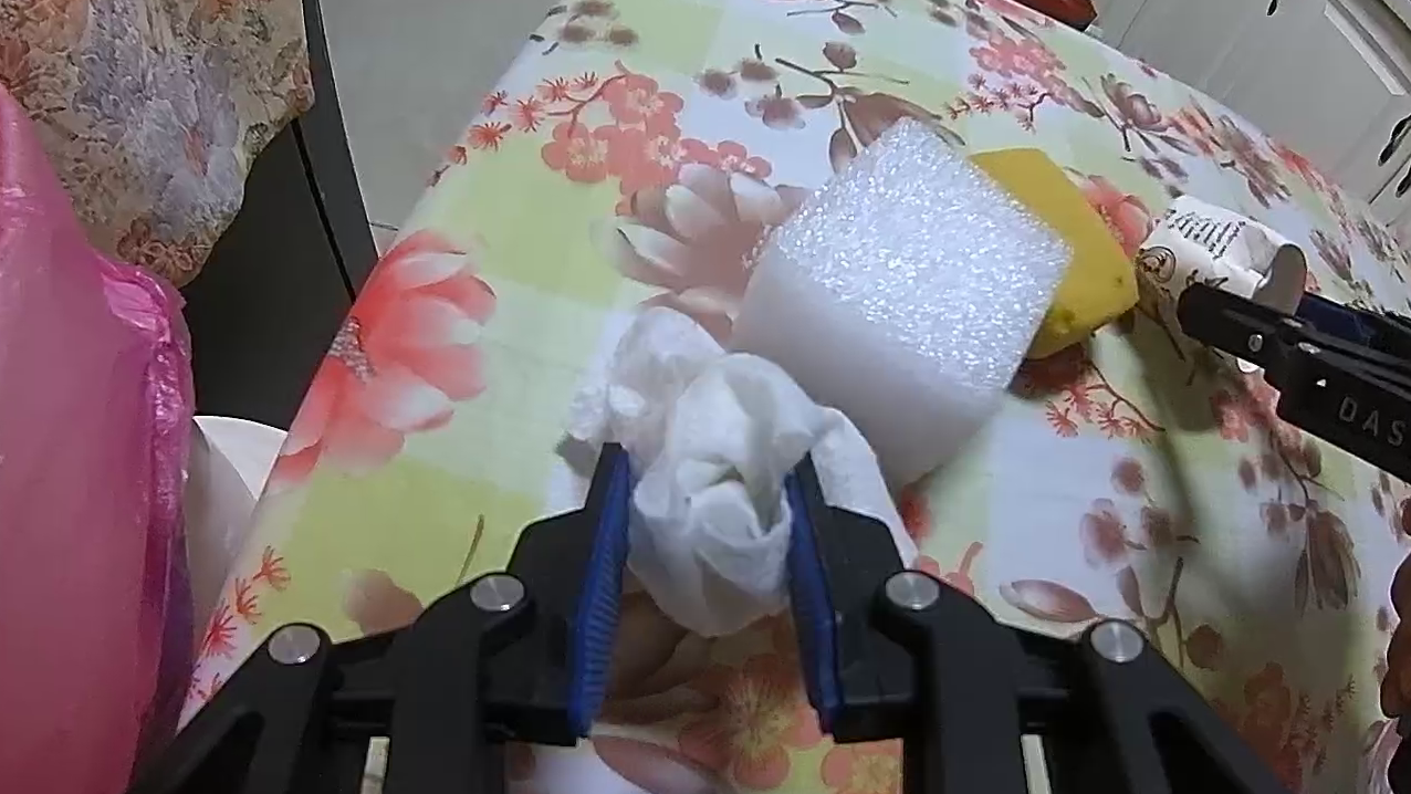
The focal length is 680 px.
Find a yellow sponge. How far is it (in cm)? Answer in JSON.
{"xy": [1098, 285], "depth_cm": 18.6}
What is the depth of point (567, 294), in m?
0.185
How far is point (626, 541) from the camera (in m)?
0.103
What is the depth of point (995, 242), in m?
0.155
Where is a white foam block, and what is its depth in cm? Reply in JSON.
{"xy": [902, 295], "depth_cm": 13.9}
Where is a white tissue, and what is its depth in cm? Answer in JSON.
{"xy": [711, 426], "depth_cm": 11.2}
